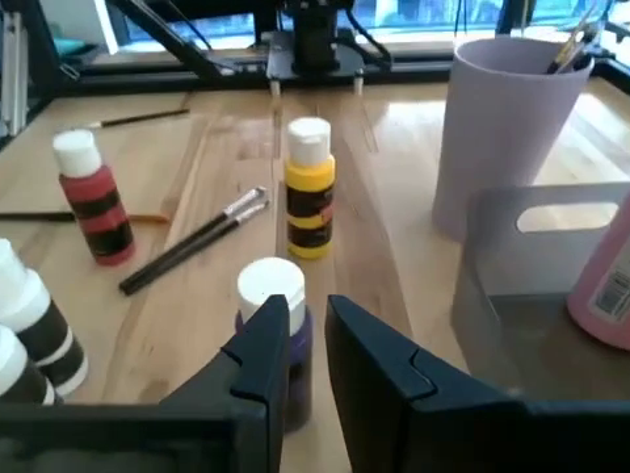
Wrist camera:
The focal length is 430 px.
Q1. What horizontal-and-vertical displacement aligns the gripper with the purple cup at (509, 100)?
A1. 12.2 centimetres to the right / 4.4 centimetres up

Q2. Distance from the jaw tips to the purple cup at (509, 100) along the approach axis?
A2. 15.3 centimetres

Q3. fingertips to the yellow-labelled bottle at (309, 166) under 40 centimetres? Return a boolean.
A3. true

